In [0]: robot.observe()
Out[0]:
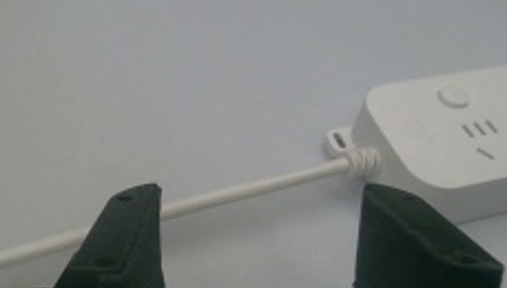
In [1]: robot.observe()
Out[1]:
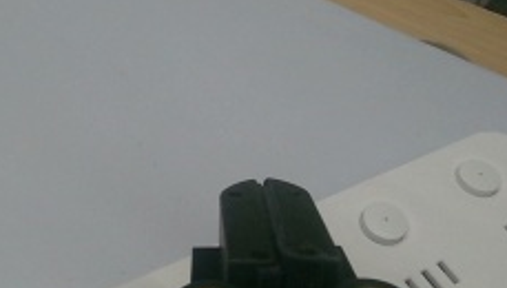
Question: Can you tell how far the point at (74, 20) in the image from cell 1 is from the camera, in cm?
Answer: 25.7 cm

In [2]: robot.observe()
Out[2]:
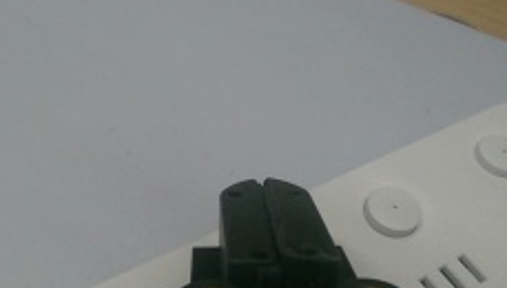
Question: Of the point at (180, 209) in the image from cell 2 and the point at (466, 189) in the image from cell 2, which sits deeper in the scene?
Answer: the point at (180, 209) in the image from cell 2

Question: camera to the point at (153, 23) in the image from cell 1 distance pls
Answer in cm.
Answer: 26.3 cm

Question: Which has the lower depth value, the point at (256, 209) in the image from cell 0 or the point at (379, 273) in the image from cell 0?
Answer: the point at (379, 273) in the image from cell 0

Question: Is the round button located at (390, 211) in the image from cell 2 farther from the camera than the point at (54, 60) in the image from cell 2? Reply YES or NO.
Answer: NO

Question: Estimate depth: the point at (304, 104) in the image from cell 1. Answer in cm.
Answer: 23.3 cm

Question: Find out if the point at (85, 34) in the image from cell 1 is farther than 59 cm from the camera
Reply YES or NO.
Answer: NO

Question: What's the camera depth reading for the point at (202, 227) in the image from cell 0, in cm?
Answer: 21.3 cm

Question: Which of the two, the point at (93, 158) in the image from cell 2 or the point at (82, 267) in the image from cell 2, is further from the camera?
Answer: the point at (93, 158) in the image from cell 2

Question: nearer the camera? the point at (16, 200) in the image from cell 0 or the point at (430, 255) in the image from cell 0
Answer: the point at (430, 255) in the image from cell 0

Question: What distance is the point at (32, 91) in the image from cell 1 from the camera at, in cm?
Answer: 21.8 cm

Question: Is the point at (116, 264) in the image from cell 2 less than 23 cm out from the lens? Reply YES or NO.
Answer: YES

